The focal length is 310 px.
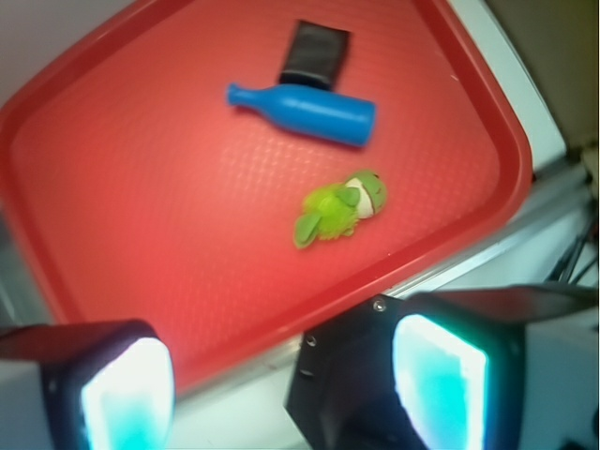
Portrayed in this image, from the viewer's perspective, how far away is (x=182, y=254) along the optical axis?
259 mm

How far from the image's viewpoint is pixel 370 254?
0.809 ft

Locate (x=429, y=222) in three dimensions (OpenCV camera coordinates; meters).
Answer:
(0.115, -0.005, 0.242)

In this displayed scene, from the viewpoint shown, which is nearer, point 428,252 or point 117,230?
point 428,252

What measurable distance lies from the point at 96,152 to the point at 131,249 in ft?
0.296

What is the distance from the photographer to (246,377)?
0.849ft

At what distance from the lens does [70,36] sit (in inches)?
9.83

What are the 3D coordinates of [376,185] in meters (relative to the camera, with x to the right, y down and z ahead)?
(0.063, -0.031, 0.213)

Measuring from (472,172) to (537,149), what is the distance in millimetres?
61

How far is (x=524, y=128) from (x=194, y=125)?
26.9 centimetres

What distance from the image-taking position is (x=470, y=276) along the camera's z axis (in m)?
0.242

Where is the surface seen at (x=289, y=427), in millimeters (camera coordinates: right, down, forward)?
(4, 172, 262)

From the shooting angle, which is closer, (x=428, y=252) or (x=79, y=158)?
(x=428, y=252)

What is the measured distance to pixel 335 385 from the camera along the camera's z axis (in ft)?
0.689

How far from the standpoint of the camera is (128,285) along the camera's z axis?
0.264 metres

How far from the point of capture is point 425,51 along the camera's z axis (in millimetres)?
235

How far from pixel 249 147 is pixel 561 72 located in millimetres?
245

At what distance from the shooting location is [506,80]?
0.234m

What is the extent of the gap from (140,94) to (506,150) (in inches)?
11.79

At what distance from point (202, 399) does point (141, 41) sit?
0.314 metres
